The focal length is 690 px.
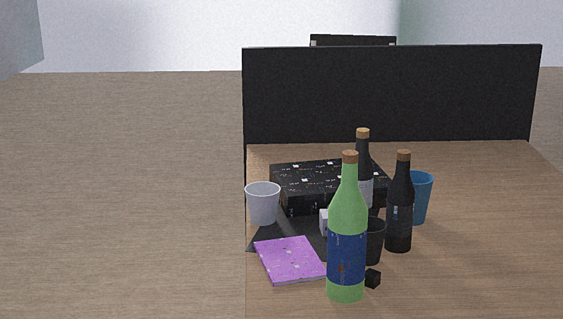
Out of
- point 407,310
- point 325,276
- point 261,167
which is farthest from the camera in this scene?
point 261,167

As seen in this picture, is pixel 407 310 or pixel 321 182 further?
pixel 321 182

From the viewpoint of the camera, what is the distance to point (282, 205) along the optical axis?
171.7 cm

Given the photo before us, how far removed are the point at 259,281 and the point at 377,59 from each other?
3.013ft

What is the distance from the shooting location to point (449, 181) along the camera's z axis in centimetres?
188.9

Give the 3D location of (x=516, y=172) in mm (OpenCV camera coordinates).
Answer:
(663, 37, 1945)

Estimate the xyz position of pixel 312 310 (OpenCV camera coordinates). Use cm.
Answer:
(5.9, 29.0, 132.0)

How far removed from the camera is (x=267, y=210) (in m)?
1.620

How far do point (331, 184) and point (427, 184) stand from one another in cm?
24.9

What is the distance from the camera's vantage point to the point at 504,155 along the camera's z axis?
2062 mm

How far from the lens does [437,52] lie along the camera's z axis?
81.53 inches

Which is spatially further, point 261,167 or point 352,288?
point 261,167

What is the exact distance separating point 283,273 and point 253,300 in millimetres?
102

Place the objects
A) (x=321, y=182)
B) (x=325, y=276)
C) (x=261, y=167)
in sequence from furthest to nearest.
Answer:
(x=261, y=167) → (x=321, y=182) → (x=325, y=276)

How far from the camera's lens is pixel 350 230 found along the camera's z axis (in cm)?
128.2

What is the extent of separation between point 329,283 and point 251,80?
2.930 ft

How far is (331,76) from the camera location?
208.3cm

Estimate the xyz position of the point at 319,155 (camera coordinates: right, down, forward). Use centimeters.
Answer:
(11.3, -1.1, 206.3)

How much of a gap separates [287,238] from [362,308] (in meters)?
0.299

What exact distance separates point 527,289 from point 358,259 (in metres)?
0.365

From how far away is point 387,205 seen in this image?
1503mm

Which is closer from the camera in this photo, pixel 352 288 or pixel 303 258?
pixel 352 288

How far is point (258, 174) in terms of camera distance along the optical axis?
1933mm
